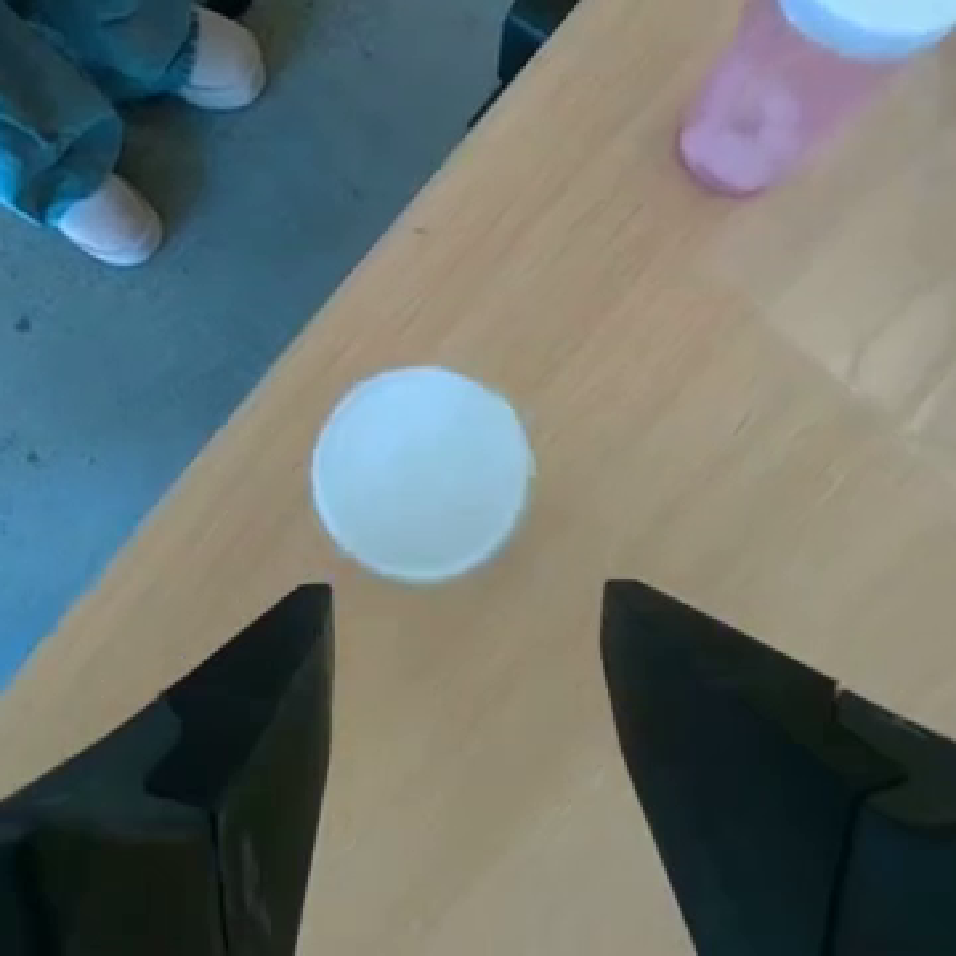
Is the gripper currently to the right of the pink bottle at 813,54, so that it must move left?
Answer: No.
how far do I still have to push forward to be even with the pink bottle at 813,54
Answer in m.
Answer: 0.023 m.
